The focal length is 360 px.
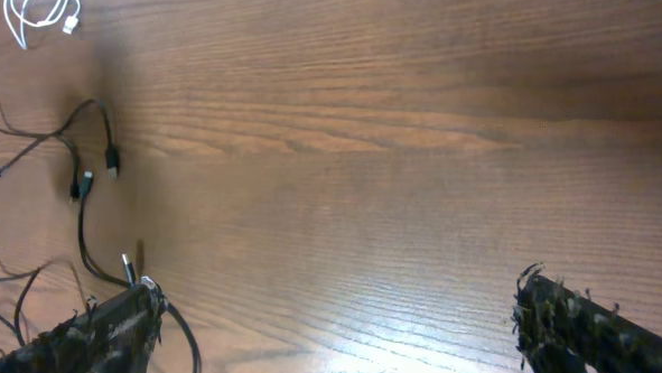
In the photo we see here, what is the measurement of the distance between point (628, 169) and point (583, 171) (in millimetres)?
26

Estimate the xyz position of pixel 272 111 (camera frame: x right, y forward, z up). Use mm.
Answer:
(-60, 376, 78)

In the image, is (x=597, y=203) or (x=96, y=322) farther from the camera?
(x=597, y=203)

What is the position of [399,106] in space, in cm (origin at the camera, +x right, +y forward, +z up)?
(6.0, 31.9, 7.0)

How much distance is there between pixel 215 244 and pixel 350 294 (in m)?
0.157

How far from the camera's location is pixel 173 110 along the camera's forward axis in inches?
17.29

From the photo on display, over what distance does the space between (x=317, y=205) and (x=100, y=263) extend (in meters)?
0.311

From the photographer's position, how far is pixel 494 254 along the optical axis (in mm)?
270

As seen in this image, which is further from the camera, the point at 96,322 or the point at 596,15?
the point at 596,15

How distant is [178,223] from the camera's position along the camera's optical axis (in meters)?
0.408

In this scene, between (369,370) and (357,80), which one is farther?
(357,80)

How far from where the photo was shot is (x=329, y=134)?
1.127 ft

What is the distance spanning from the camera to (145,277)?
416 millimetres

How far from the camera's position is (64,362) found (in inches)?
2.52

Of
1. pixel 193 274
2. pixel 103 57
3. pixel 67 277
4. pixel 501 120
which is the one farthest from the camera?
pixel 103 57

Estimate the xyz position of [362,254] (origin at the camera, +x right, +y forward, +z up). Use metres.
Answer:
(0.027, 0.312, -0.059)

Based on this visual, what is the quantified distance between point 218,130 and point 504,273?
1.026 feet

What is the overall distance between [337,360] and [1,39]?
820 millimetres

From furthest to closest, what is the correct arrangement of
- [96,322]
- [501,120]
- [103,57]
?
[103,57] → [501,120] → [96,322]

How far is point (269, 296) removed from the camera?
345mm

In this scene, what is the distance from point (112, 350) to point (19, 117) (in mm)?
710

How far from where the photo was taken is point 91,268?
0.459 metres

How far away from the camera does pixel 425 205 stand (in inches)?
11.67
